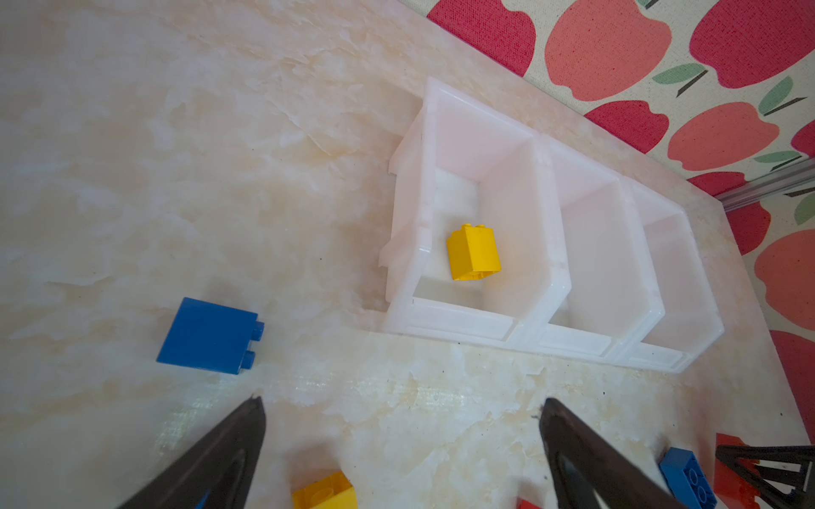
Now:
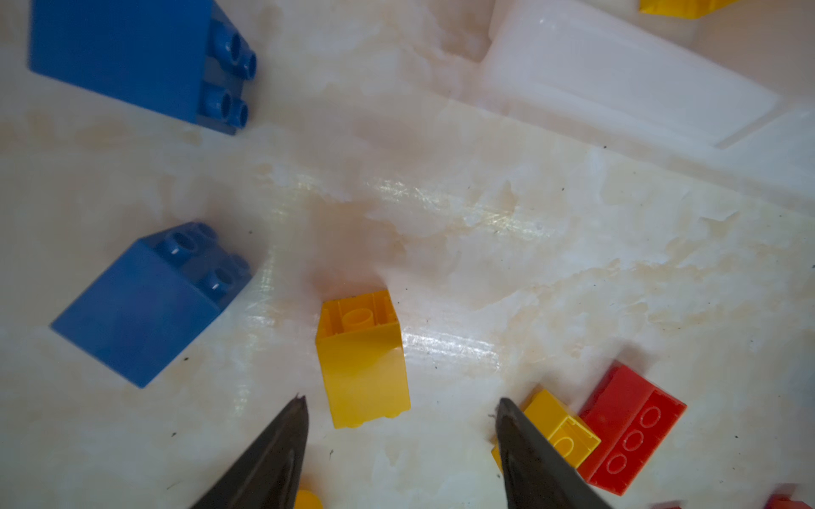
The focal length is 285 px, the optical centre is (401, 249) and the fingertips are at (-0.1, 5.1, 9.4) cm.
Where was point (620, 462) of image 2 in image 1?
out of view
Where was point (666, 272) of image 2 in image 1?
[522, 415]
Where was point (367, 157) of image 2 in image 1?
[324, 373]
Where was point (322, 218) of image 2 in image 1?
[294, 420]
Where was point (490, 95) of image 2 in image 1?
[391, 326]
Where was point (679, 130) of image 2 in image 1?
[481, 336]
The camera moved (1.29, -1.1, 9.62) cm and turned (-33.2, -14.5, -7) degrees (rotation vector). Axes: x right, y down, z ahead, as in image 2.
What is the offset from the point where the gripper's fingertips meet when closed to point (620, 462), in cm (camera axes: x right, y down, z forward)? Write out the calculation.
In image 1: out of view, so can't triangulate
Depth ~ 16.6 cm
Right of the camera ~ 12.8 cm
Down from the camera ~ 11.7 cm
From the fingertips = (right, down, depth) - fingertips = (12.8, 11.7, 16.6) - (-0.1, 5.1, 9.4) = (12.9, 6.6, 7.2) cm
Between the fingers? no
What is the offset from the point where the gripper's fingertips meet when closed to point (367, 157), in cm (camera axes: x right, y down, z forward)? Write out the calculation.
In image 1: (324, 373)
Lens distortion: small, but non-square pixels can throw off triangulation
Depth ~ 12.2 cm
Right of the camera ~ -1.5 cm
Down from the camera ~ -3.7 cm
From the fingertips = (right, down, depth) - fingertips = (-1.5, -3.7, 12.2) - (-0.1, 5.1, 9.4) = (-1.4, -8.8, 2.8) cm
Between the fingers? no
